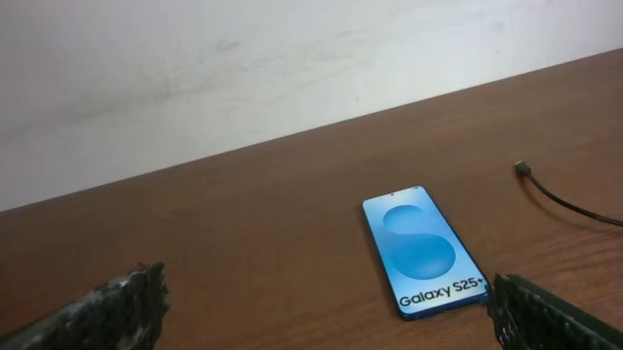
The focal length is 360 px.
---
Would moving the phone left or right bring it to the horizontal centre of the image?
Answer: Left
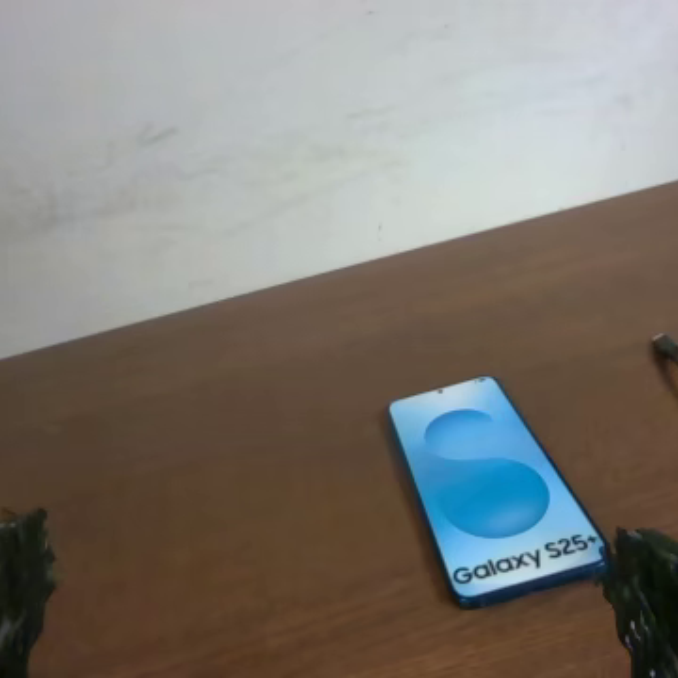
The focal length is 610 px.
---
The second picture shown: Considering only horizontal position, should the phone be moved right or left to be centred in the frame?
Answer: Left
